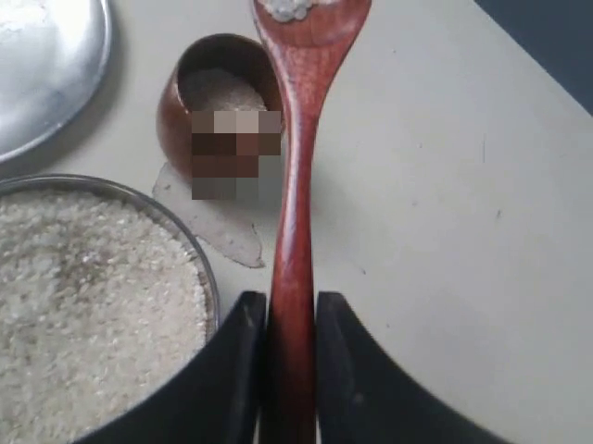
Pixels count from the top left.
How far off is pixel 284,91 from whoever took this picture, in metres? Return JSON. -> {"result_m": 0.126}
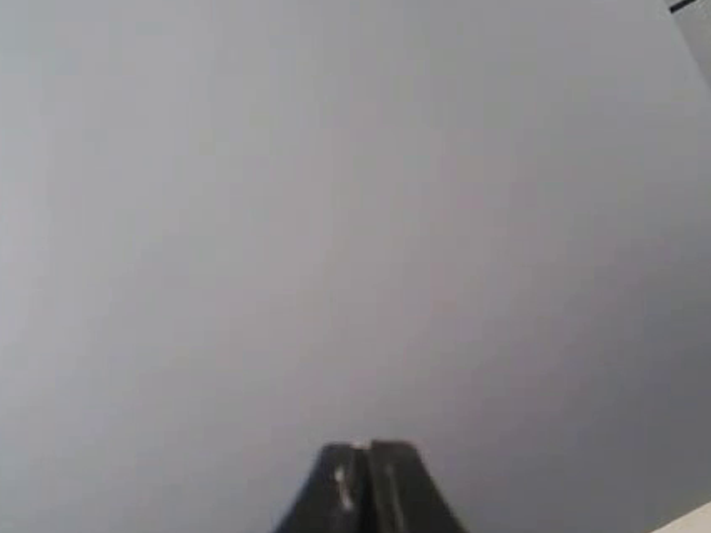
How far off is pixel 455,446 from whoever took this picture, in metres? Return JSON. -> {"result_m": 0.937}
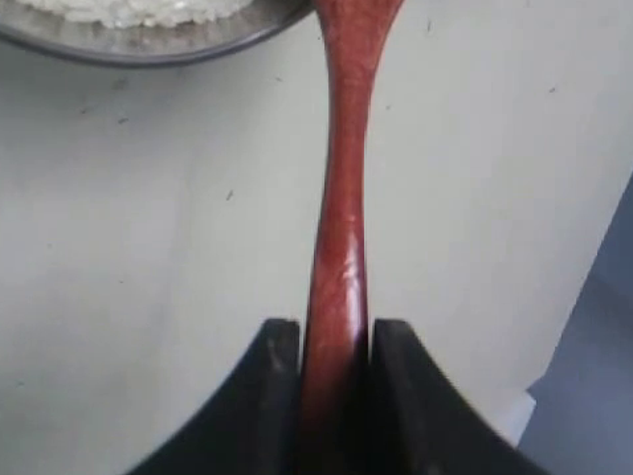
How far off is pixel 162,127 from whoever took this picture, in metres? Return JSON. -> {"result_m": 0.235}
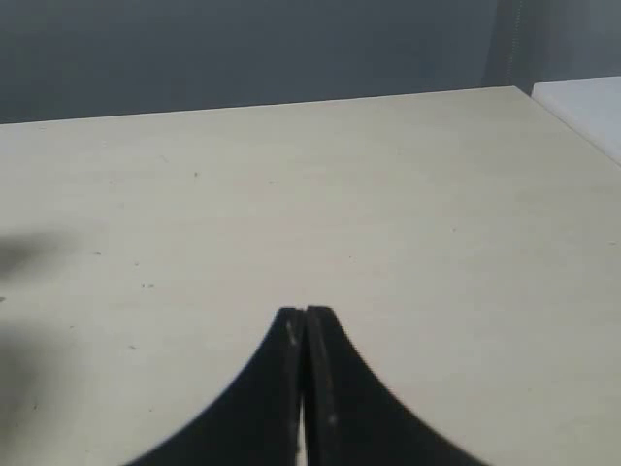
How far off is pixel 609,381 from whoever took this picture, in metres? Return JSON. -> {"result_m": 0.298}
